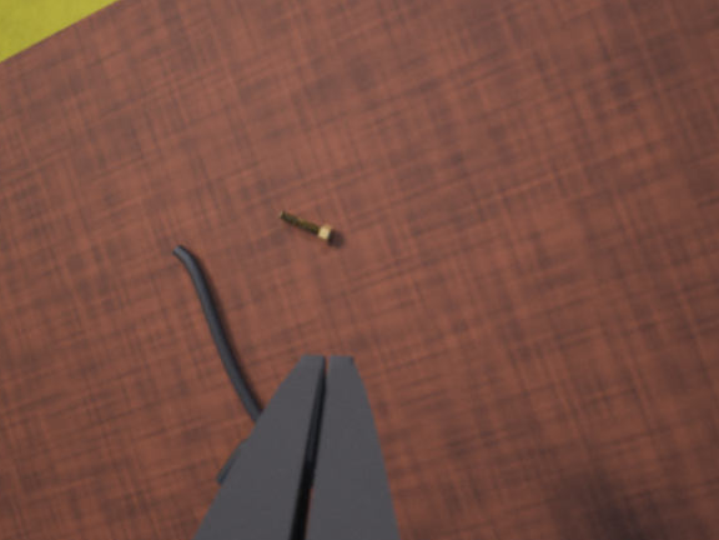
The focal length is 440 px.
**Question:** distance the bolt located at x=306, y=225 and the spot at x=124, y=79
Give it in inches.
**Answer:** 5.4

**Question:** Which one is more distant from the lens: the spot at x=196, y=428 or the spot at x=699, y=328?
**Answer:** spot at x=196, y=428

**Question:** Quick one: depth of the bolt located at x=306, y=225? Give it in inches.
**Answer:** 9.0

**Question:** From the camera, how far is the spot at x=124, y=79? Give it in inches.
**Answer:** 9.9

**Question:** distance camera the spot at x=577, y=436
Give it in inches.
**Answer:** 8.3

